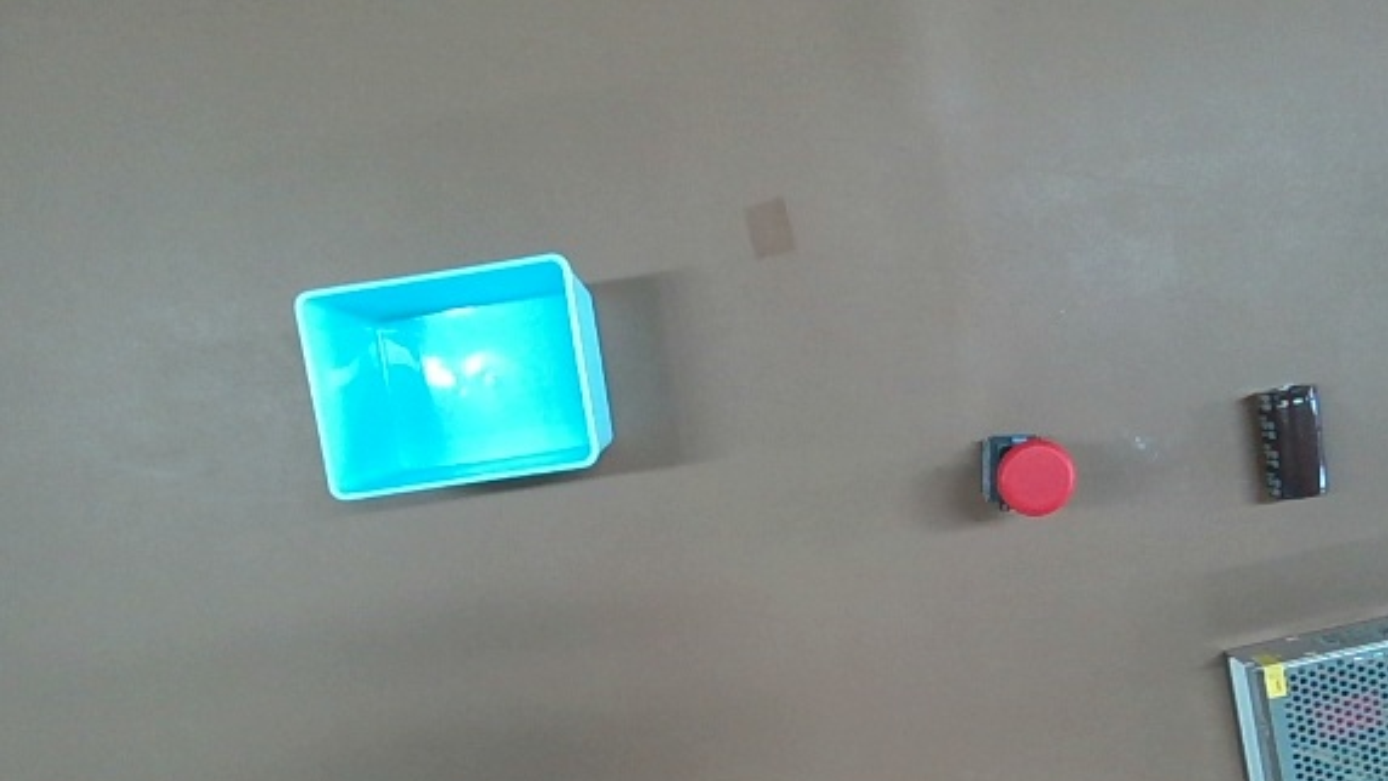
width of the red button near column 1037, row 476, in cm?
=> roughly 3.8 centimeters
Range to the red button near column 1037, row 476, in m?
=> The camera is 0.470 meters from the red button near column 1037, row 476.
